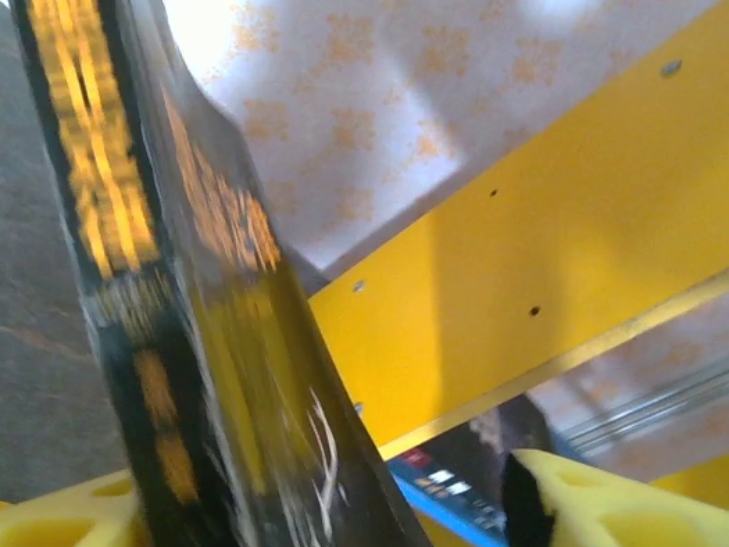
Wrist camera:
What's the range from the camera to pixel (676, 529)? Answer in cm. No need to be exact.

Depth: 7 centimetres.

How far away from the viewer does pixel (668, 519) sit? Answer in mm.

70 millimetres from the camera.

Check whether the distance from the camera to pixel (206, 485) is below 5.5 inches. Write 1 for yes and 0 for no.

1

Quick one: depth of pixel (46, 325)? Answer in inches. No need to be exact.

Close to 14 inches.

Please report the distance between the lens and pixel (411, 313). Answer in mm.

Depth: 378 millimetres.

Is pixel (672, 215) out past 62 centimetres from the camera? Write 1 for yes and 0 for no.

0

